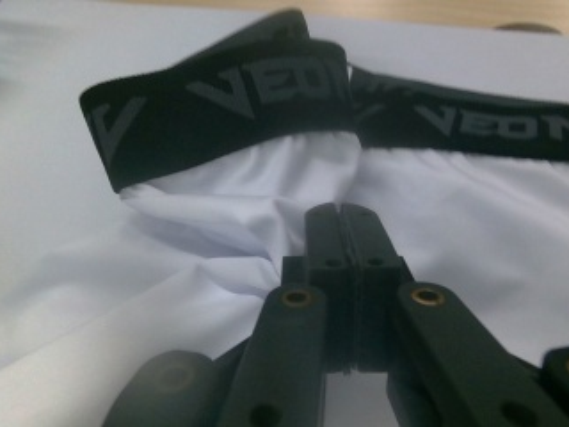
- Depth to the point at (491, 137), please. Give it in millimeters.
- Along the camera's viewing axis, the point at (491, 137) is 158 millimeters out.
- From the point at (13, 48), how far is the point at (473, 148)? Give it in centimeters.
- The point at (13, 48) and the point at (473, 148) are 40.4 centimeters apart.
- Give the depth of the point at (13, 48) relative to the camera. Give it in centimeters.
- The point at (13, 48) lies at roughly 36.2 centimeters from the camera.
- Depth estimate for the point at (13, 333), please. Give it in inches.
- Measured from the camera, the point at (13, 333) is 6.8 inches away.
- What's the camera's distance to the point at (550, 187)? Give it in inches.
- Along the camera's viewing axis, the point at (550, 187) is 5.6 inches out.
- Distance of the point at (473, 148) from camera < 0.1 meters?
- no
